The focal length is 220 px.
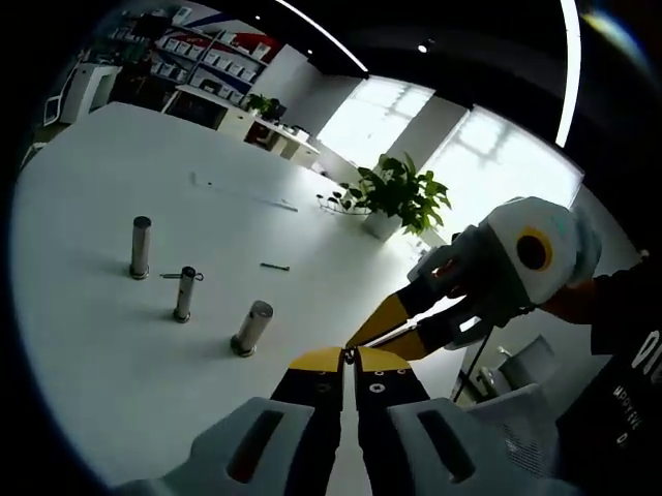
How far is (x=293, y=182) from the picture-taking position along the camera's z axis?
2.616ft

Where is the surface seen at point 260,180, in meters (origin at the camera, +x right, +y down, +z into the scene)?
(-0.251, -0.212, 0.594)

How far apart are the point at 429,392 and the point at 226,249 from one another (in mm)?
402

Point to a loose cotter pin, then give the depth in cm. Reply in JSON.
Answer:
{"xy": [274, 267], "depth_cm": 33.3}

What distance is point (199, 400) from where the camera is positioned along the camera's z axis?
116 millimetres

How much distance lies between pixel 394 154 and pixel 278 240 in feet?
9.45

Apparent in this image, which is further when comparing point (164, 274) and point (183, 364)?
point (164, 274)

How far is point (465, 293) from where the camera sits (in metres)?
0.15

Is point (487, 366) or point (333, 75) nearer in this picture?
point (487, 366)

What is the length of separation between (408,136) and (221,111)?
2.62 metres

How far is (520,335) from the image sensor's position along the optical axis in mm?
1661

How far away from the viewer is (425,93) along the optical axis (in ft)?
9.02

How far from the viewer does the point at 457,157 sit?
2374 mm

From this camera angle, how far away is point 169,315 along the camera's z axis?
155 mm

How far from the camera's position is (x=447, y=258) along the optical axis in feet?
0.48

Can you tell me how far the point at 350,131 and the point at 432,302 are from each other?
161.69 inches

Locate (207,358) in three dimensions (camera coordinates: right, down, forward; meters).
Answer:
(-0.125, 0.098, 0.154)

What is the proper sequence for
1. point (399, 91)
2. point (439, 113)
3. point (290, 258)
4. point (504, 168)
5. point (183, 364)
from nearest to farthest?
point (183, 364) < point (290, 258) < point (504, 168) < point (439, 113) < point (399, 91)
